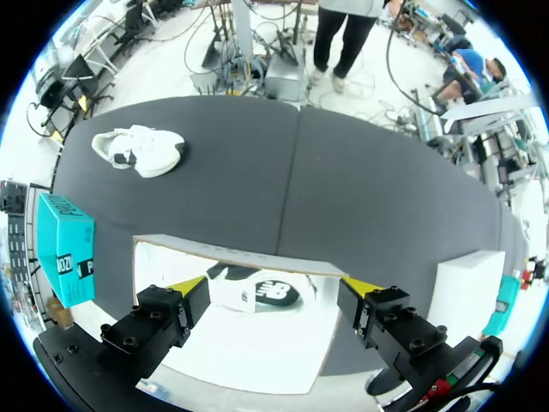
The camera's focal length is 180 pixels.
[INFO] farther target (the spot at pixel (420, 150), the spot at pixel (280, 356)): The spot at pixel (420, 150)
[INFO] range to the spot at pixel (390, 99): 1.217 m
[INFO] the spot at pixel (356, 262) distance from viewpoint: 0.353 m
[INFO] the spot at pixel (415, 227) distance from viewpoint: 0.361 m
